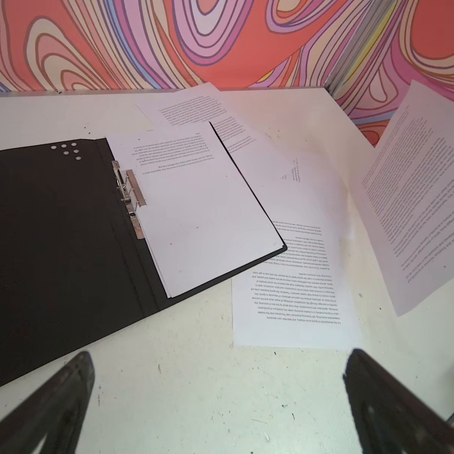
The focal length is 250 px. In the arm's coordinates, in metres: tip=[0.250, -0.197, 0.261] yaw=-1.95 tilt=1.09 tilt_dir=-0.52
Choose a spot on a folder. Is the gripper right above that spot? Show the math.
Folder: pixel (24, 268)
Spot straight below the gripper: (157, 396)
Offset right in the image ~ -0.181 m
Offset up in the image ~ 0.126 m
Image right, in the arm's axes = (cos(yaw), sin(yaw)) = (cos(-1.95), sin(-1.95)) = (-0.370, -0.929)
Image up, in the arm's axes = (-sin(yaw), cos(yaw)) = (0.929, -0.370)
Move = offset right * image right + offset up * image up = -0.181 * (-0.370, -0.929) + 0.126 * (0.929, -0.370) = (0.184, 0.122) m
Goal = tip + move = (0.250, -0.197) + (0.184, 0.122) = (0.434, -0.075) m
Length of the move = sqrt(0.184**2 + 0.122**2) = 0.221 m
Lined up (within 0.02 m)? 0.221 >= 0.02, so no
